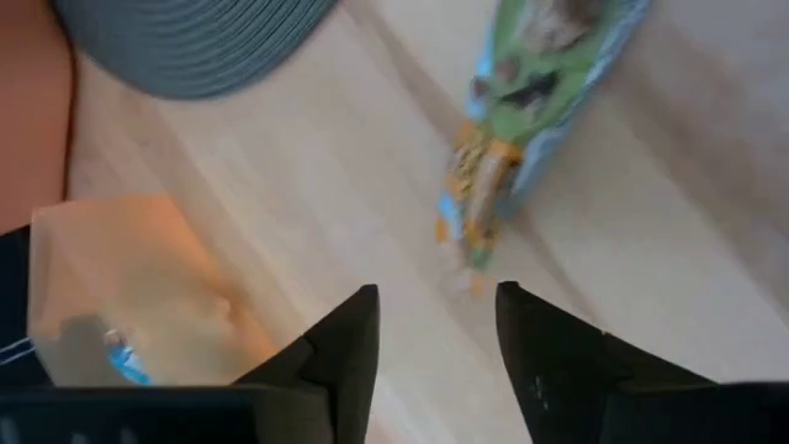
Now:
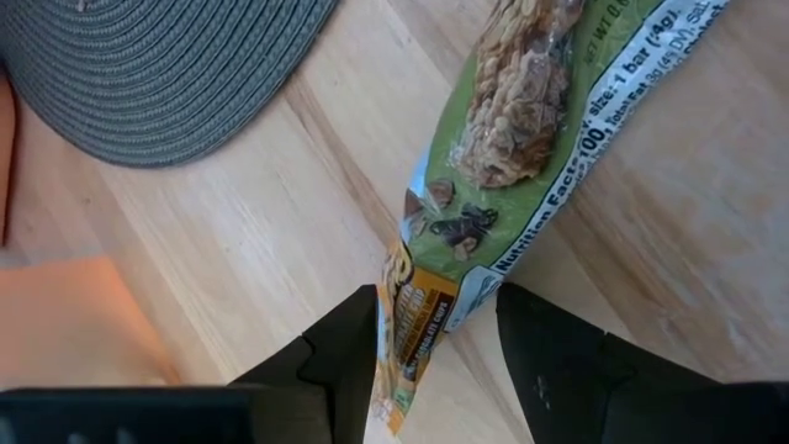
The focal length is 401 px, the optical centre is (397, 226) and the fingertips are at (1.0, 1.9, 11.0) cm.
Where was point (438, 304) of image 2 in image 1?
[509, 168]
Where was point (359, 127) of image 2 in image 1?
[415, 22]
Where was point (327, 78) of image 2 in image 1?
out of view
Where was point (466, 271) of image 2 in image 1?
[532, 135]
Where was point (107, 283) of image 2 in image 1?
[170, 217]
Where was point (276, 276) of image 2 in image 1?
[339, 186]
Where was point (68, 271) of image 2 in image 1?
[127, 207]
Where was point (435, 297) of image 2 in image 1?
[506, 163]
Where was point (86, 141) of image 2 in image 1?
[143, 81]
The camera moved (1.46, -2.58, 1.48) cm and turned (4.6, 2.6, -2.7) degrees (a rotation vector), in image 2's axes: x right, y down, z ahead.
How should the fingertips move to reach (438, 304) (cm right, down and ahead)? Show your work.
Same point in image 1: (509, 168)
Lens distortion: small
With the camera's turn undone = (509, 168) rotated by (-4.6, -2.6, 2.7) degrees = (491, 206)
Shift in y = 206 - 304 = -98 px
Pixels from centre = 206 - 226 = -20 px
Depth = (focal length × move down - pixels from centre × move ahead) / shift = (401 × (-2.58) - (-20) × 1.48) / (-98) = (-1034.58 - (-29.6)) / (-98) = -1004.98 / (-98) = 10.3 cm
Right of the camera = (x - centre x) × depth / focal length = (438 - 397) × 10.3 / 401 = 1.1 cm
Down from the camera = (y - centre y) × depth / focal length = (304 - 226) × 10.3 / 401 = 2.0 cm
Offset = (right, down, depth) - fingertips = (1.1, 2.0, 10.3) - (1.0, 1.9, 11.0) = (0.1, 0.1, -0.7) cm
Would the fingertips close on that exact spot? yes
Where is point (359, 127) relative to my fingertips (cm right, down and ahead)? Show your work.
Same point in image 1: (415, 22)
Lens distortion: small
With the camera's turn undone = (415, 22) rotated by (-4.6, -2.6, 2.7) degrees = (405, 62)
Shift in y = 62 - 127 = -65 px
Pixels from centre = 62 - 226 = -164 px
Depth = (focal length × move down - pixels from centre × move ahead) / shift = (401 × (-2.58) - (-164) × 1.48) / (-65) = (-1034.58 - (-242.72)) / (-65) = -791.86 / (-65) = 12.2 cm
Right of the camera = (x - centre x) × depth / focal length = (359 - 397) × 12.2 / 401 = -1.2 cm
Down from the camera = (y - centre y) × depth / focal length = (127 - 226) × 12.2 / 401 = -3.0 cm
Offset = (right, down, depth) - fingertips = (-1.2, -3.0, 12.2) - (1.0, 1.9, 11.0) = (-2.2, -4.9, 1.2) cm
Would the fingertips close on that exact spot? no
